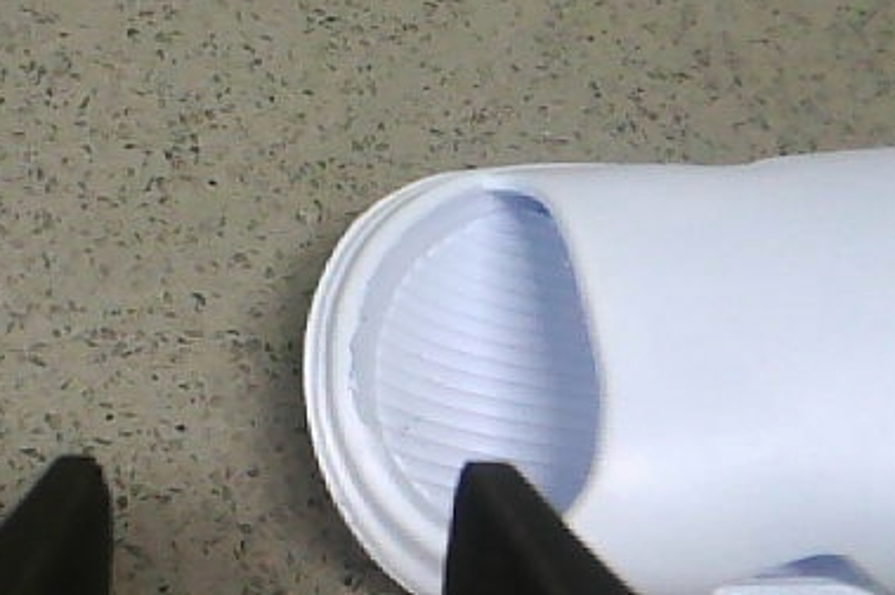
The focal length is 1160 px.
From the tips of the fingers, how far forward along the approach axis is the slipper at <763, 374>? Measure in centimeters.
8.2

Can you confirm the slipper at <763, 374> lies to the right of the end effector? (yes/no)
Yes

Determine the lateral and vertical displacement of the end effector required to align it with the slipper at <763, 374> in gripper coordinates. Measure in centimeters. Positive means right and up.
[8.4, -2.6]

